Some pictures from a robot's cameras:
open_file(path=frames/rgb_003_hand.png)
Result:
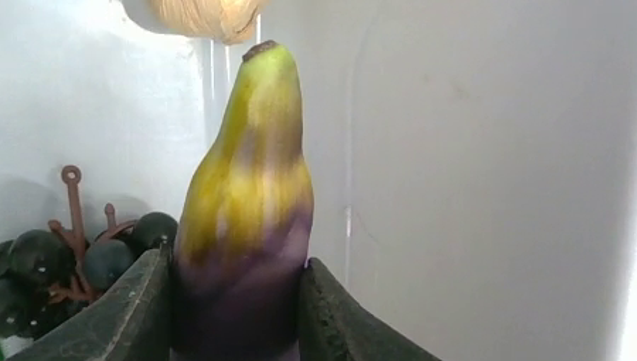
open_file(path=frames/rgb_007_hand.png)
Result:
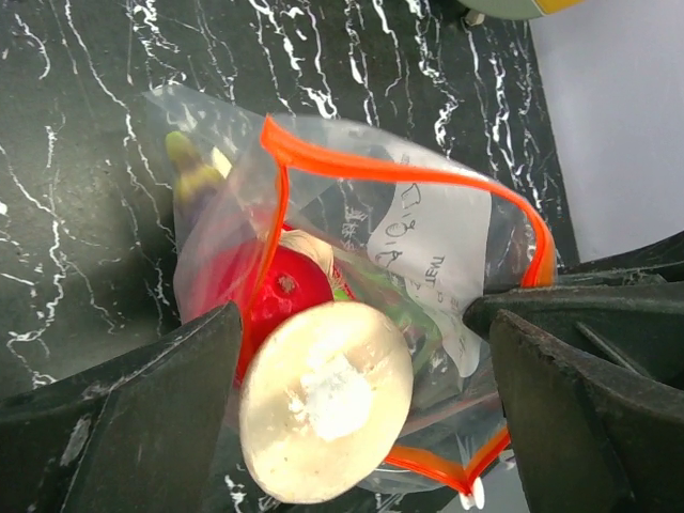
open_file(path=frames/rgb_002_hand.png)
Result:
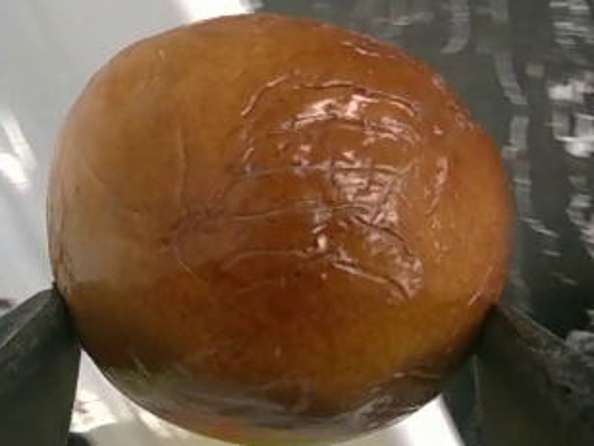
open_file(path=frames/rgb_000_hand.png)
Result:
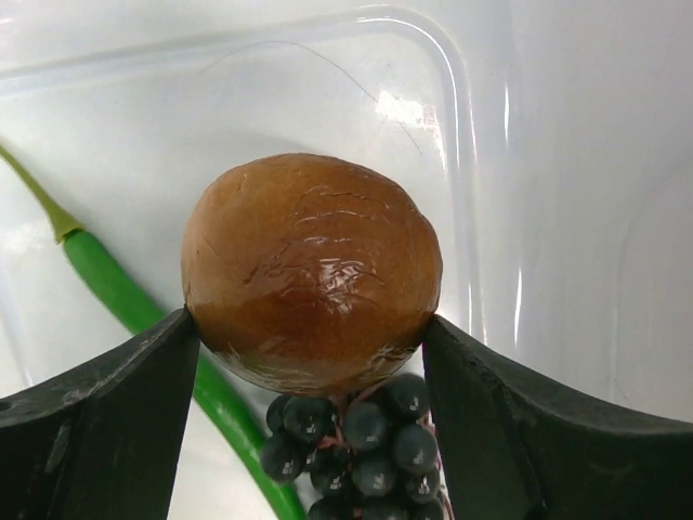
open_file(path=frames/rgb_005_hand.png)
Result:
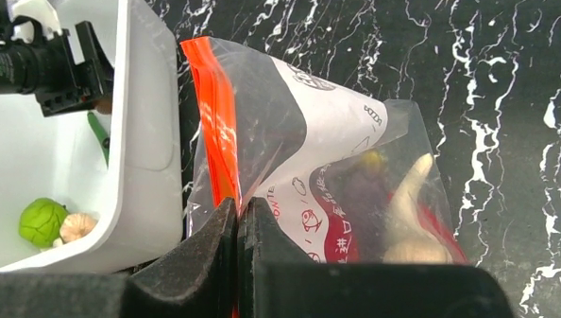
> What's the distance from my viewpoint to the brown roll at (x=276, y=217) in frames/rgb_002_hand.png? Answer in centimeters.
11.1
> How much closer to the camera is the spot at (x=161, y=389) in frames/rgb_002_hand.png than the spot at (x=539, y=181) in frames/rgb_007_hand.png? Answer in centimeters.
51.2
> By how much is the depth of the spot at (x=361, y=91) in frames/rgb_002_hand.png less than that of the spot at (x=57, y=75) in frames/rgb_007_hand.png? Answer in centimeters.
19.3
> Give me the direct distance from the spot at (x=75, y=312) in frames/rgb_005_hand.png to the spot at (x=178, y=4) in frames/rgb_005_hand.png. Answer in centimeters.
74.4
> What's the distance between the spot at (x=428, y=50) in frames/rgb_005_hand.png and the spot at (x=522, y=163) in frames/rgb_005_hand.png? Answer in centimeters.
15.8
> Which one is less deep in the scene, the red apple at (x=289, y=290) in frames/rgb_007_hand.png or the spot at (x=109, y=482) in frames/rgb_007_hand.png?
spot at (x=109, y=482) in frames/rgb_007_hand.png
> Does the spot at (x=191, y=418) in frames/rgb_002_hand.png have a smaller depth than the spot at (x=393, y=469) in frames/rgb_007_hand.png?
yes
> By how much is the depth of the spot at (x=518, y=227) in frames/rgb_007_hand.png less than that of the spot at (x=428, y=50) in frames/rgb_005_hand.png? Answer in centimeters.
31.3
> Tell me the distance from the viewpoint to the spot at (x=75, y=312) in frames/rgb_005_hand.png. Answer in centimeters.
3.1
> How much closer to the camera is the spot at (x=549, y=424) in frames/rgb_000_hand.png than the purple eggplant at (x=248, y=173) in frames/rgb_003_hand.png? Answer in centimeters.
5.4
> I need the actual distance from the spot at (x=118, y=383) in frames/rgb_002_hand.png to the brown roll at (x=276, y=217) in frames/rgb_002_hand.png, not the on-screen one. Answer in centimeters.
4.0
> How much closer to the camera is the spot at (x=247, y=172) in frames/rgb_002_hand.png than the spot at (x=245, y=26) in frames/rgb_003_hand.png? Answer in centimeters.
8.4
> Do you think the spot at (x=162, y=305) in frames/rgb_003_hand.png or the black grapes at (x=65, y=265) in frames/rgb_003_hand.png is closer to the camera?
spot at (x=162, y=305) in frames/rgb_003_hand.png
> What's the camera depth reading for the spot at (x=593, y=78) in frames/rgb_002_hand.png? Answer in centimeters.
44.2
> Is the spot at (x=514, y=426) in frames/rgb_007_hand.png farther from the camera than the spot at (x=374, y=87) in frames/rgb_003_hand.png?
no
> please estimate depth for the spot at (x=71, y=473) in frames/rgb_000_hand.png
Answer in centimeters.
6.9
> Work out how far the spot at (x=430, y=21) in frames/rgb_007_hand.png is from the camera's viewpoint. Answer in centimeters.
51.8
